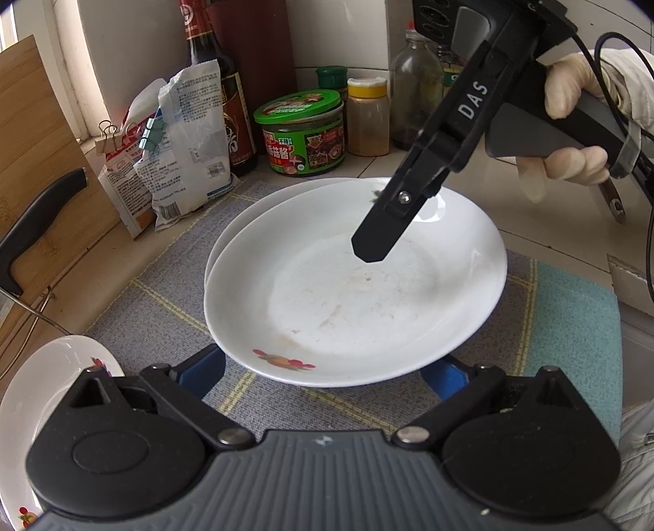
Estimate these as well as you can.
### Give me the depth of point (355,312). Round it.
17 cm.

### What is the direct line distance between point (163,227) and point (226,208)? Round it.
8 cm.

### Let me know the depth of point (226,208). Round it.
31 cm.

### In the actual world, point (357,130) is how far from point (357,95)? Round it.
5 cm.

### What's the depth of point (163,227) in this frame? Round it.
30 cm.

